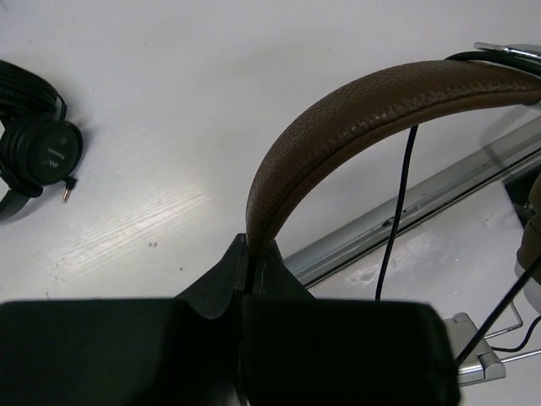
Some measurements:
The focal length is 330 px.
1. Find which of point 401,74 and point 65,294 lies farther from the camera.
I'd go with point 65,294.
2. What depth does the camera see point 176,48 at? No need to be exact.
I'd say 0.37 m.
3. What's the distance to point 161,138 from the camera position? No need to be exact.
The camera is 0.36 m from point 161,138.
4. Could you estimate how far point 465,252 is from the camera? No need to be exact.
The camera is 0.41 m from point 465,252.
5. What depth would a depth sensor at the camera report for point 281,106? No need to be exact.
0.39 m from the camera.
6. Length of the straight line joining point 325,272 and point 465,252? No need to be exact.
Approximately 0.18 m.
